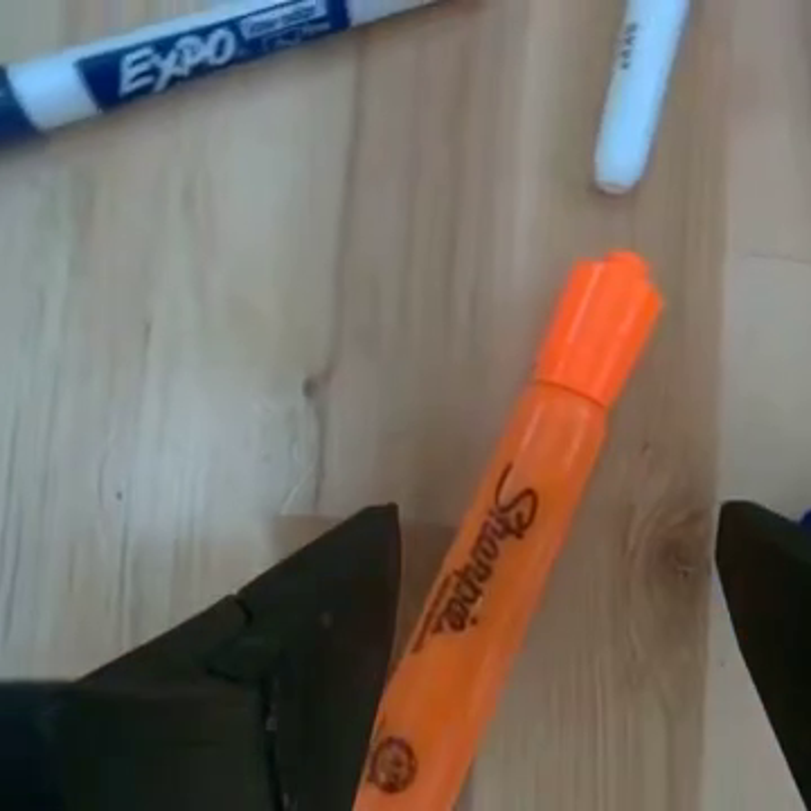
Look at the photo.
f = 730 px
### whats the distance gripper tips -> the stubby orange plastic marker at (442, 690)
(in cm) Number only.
3.3

